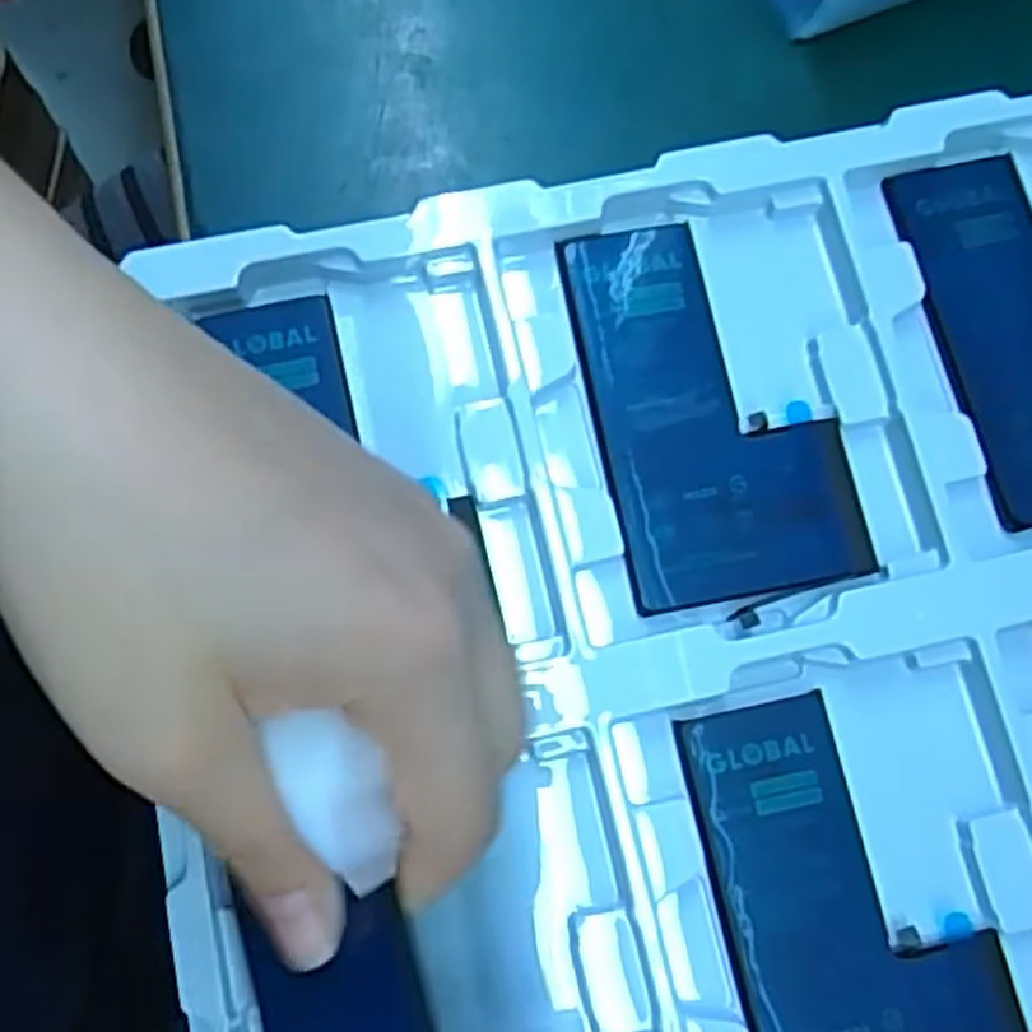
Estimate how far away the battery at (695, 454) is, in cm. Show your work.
Edges: (671, 225), (759, 597)
Actual size ≈ 10.5 cm
Size in the image = √((759 - 671)² + (597 - 225)²) = 382 px
Focal length ≈ 980 px
Distance = focal length × actual size / size in the image = 980 × 10.5 / 382 = 26.9 cm
